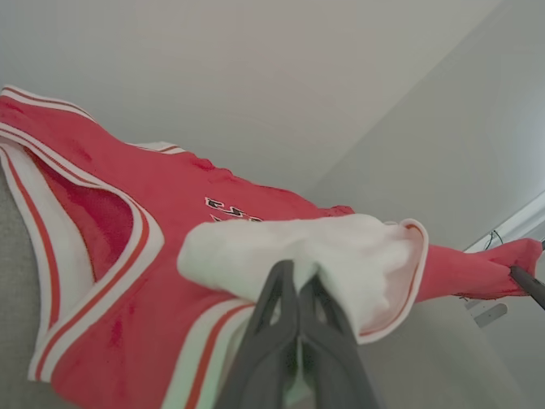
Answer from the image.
> Pick the farther one: the surface at [107, 6] or the surface at [73, 271].
surface at [107, 6]
> Pick the farther one: the surface at [207, 41] or the surface at [281, 132].
surface at [281, 132]
> Pick the farther one: the surface at [266, 262] or the surface at [176, 100].
surface at [176, 100]
> What's the camera's distance to the surface at [427, 46] in mm?
602
> Please determine how far apart the surface at [266, 262] and the surface at [107, 6] are. Answer in mm.
409
